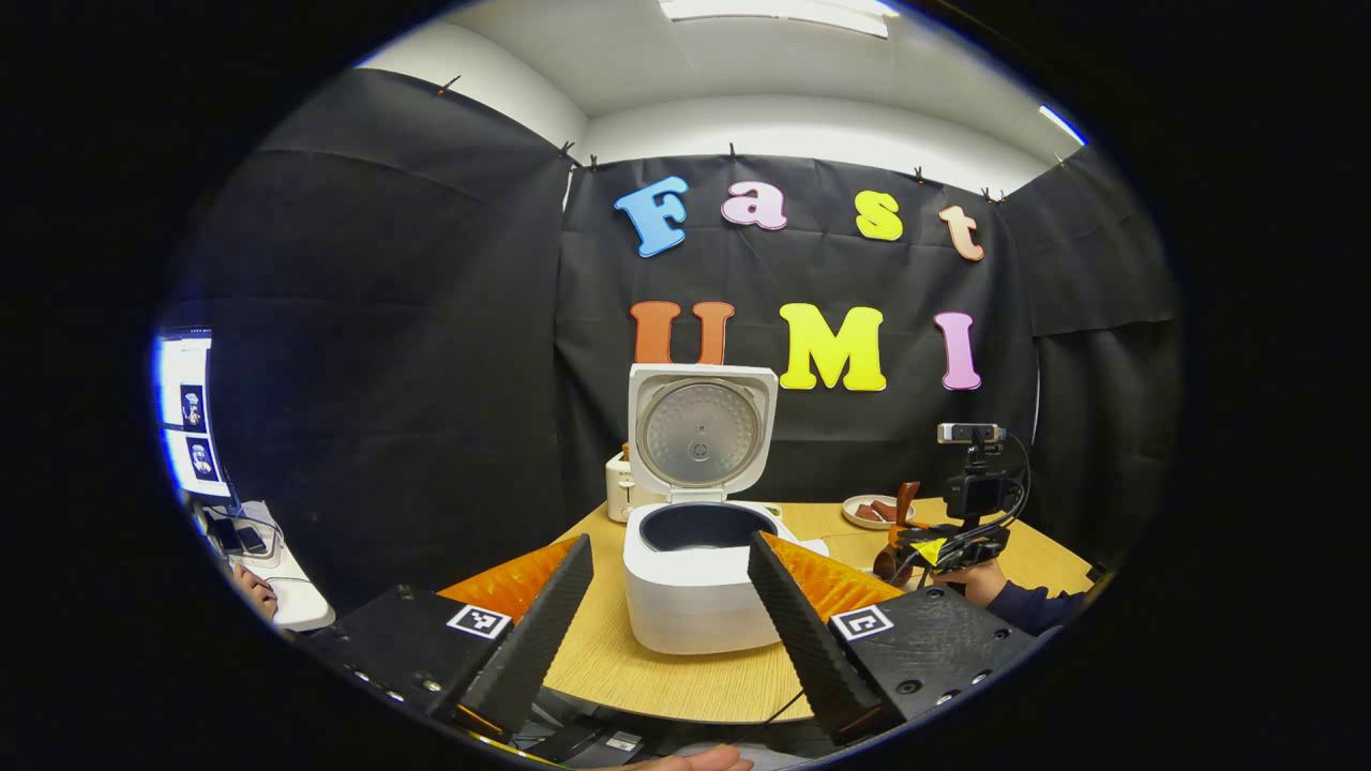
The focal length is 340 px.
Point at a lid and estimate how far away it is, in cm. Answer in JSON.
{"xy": [702, 405], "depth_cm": 49.7}
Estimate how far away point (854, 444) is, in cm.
94.2
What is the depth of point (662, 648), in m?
0.270
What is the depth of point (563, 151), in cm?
92.4
